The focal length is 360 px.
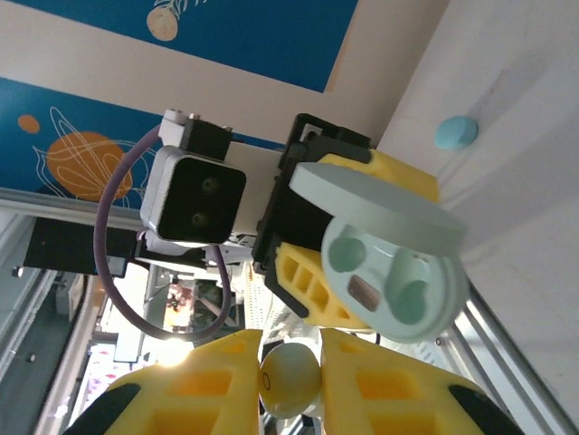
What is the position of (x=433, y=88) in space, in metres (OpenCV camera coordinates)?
(0.237, -0.209, 0.574)

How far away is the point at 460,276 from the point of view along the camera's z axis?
0.349 feet

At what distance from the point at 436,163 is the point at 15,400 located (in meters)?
4.557

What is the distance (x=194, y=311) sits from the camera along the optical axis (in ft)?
12.943

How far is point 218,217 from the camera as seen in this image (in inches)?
6.88

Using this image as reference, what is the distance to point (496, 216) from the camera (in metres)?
0.423

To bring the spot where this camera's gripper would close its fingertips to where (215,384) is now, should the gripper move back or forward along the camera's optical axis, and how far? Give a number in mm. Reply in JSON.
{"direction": "back", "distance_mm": 23}

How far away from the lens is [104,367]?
3.553 meters

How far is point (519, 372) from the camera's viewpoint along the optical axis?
365 mm

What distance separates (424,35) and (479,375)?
0.578 metres

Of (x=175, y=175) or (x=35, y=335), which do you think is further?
(x=35, y=335)

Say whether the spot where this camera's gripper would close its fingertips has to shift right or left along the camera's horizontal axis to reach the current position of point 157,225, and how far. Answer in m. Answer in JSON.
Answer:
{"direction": "left", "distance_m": 0.060}

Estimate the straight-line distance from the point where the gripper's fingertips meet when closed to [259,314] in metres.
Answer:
0.930

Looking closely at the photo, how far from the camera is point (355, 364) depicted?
7.0cm

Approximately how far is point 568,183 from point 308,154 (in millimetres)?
320

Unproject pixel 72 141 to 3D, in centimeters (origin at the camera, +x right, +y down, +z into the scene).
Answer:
(-41.7, -14.7, 68.4)

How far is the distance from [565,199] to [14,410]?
467.8 cm

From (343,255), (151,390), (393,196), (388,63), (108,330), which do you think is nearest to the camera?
(151,390)

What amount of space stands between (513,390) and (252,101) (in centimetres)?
59.6

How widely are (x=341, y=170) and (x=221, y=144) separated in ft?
0.260

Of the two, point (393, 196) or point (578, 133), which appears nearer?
point (393, 196)

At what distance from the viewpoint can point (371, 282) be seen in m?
0.127

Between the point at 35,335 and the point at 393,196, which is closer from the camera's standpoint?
the point at 393,196

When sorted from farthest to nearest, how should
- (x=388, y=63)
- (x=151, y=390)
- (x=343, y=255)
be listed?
(x=388, y=63) > (x=343, y=255) > (x=151, y=390)

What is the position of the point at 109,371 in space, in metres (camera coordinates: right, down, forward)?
(-1.801, 1.545, 3.549)

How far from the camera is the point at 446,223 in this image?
0.293 ft

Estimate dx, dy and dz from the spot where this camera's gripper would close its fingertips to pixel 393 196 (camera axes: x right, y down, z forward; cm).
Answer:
(2.9, -4.0, 0.7)
